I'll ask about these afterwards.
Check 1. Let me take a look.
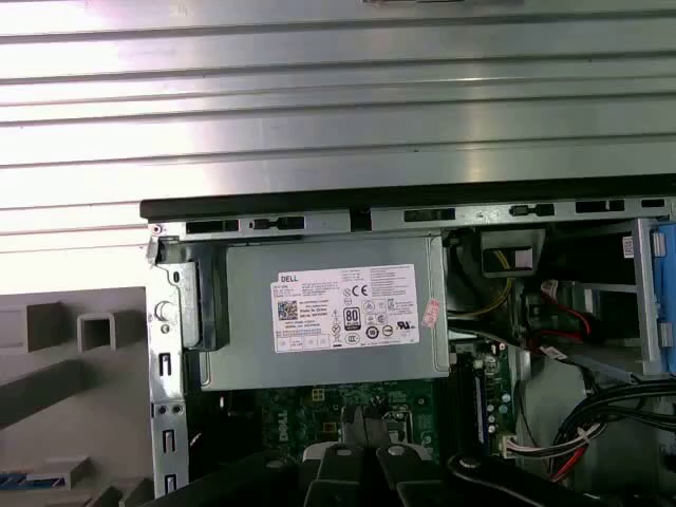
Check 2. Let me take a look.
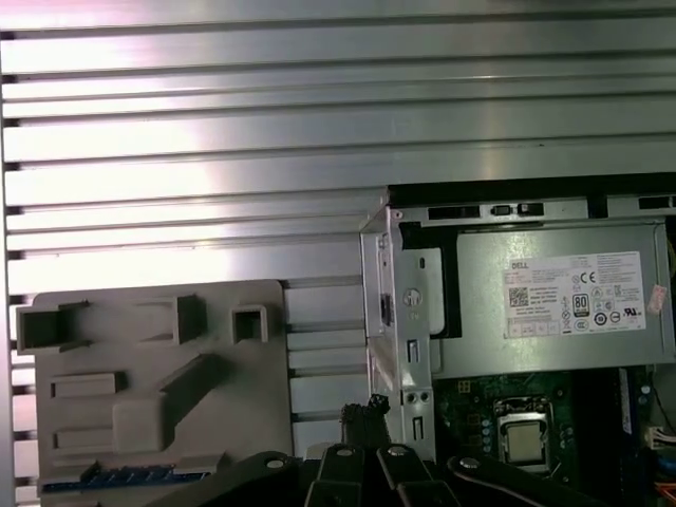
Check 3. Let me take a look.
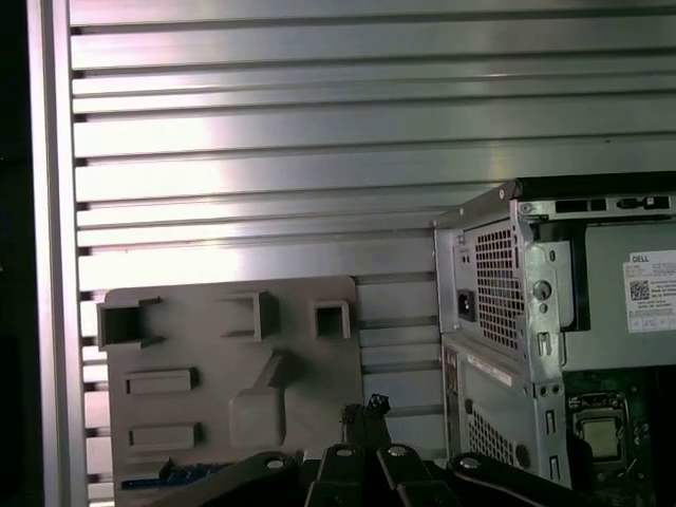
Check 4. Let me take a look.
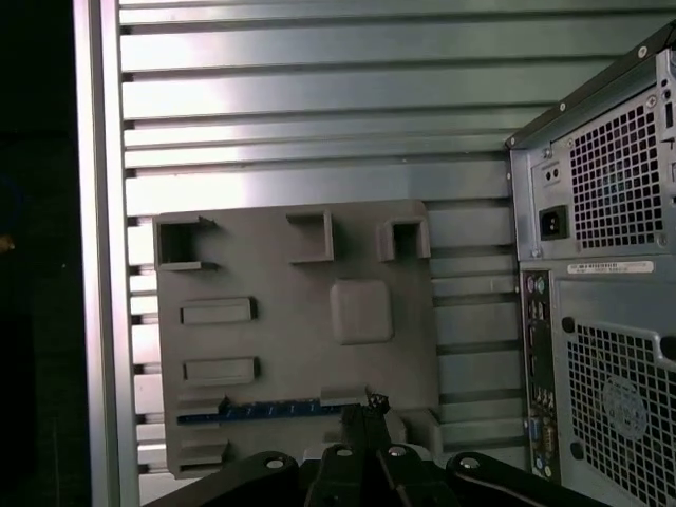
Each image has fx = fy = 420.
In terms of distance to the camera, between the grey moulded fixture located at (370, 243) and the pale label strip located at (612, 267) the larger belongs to the grey moulded fixture.
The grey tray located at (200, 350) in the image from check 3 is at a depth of 14.2 inches.
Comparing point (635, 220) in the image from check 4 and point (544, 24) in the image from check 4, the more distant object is point (544, 24) in the image from check 4.
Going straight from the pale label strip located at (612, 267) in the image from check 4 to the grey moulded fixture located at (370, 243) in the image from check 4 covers 6.5 inches.
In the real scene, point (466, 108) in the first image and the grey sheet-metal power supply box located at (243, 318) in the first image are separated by 11.6 inches, point to point.
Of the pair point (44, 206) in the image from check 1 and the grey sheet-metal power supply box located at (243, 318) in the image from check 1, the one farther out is point (44, 206) in the image from check 1.
